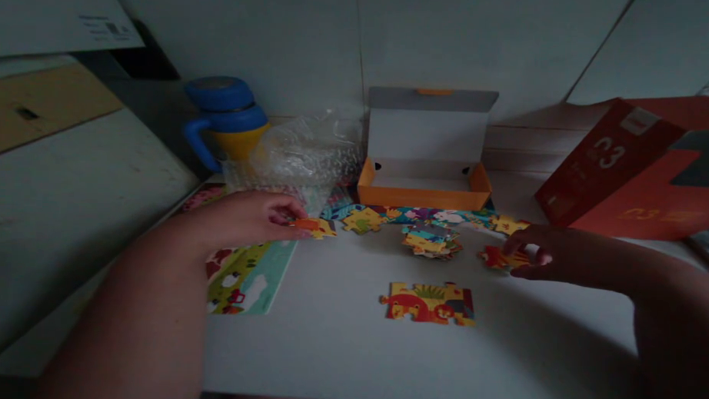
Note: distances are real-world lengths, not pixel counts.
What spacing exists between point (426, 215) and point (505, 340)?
24.9 cm

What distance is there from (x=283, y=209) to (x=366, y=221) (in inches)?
5.11

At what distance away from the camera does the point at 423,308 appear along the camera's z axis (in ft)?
0.875

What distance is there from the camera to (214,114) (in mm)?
452

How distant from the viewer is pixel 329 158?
417 mm

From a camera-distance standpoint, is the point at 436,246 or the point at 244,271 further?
the point at 244,271

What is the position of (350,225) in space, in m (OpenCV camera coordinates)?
(-0.004, 0.057, 0.398)

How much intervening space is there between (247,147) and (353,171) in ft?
0.650

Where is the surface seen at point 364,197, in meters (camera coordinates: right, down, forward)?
(0.020, -0.005, 0.412)

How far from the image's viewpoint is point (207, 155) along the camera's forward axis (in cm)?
45.7

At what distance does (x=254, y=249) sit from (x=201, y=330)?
154 millimetres

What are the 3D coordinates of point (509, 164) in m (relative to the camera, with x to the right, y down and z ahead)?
(0.345, -0.103, 0.492)

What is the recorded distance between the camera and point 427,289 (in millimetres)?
287

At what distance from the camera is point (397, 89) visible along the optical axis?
40.6 cm

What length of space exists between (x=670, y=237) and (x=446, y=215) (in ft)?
1.175

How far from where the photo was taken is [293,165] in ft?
1.256

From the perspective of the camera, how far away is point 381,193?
1.321 ft

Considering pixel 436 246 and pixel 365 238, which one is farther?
pixel 365 238

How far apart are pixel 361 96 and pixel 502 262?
0.431 m

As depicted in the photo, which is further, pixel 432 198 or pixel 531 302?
pixel 432 198

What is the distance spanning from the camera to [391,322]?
260 mm
